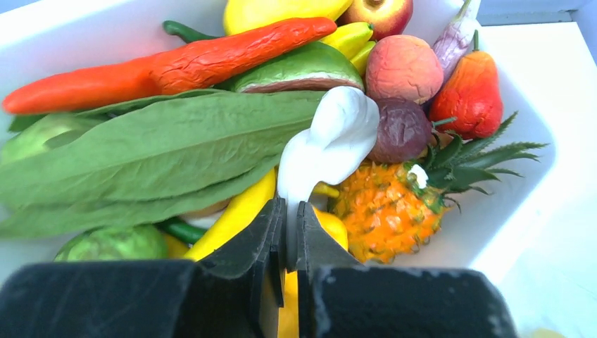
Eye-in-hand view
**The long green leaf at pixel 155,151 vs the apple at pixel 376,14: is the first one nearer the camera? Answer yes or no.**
yes

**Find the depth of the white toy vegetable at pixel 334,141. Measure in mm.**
It's about 155 millimeters away.

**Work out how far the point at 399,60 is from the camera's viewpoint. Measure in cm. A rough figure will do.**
25 centimeters, roughly.

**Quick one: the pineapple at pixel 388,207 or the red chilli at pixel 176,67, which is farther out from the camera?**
The farther one is the pineapple.

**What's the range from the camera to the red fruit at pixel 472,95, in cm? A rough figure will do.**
Somewhere near 25 centimeters.

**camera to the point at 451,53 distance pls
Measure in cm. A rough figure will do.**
Depth: 28 centimeters.

